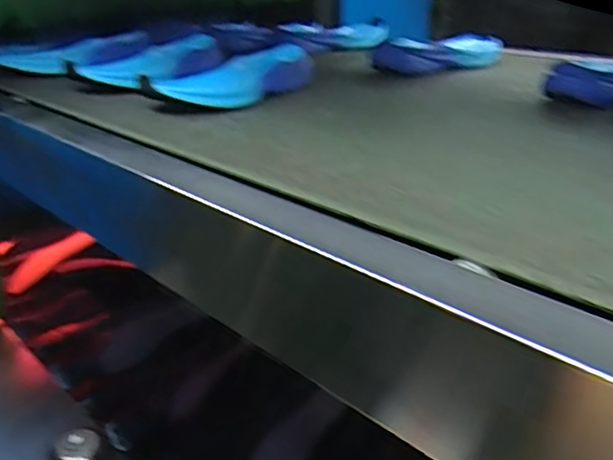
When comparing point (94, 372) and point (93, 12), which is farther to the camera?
point (93, 12)

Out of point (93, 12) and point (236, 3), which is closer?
point (93, 12)

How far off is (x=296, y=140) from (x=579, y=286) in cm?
31.3

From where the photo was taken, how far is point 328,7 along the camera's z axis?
1309 mm

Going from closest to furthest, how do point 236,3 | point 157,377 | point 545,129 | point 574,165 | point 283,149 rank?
point 574,165 < point 283,149 < point 545,129 < point 157,377 < point 236,3

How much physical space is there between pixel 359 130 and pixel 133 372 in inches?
21.51

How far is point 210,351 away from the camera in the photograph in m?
0.89

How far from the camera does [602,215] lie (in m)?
0.40

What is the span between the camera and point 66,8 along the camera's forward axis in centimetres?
99.7

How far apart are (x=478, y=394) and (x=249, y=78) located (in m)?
0.44

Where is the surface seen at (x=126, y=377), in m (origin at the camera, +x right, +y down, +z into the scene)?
(-0.267, 0.219, 0.909)

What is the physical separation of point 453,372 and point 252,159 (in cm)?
24.8

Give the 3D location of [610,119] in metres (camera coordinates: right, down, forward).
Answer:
(0.314, -0.115, 0.633)

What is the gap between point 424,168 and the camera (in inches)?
19.10

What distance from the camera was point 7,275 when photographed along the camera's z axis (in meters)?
1.14

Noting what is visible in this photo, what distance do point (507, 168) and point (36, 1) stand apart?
801 millimetres

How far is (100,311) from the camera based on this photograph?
1.09m

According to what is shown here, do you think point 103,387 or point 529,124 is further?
point 103,387

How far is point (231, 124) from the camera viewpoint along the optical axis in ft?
2.06

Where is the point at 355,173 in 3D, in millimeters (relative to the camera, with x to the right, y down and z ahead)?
(38, -44, 478)

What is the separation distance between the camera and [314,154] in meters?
0.53

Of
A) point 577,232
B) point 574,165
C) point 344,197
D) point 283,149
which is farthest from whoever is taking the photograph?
point 283,149

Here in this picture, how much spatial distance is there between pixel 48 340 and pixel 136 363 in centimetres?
24.5
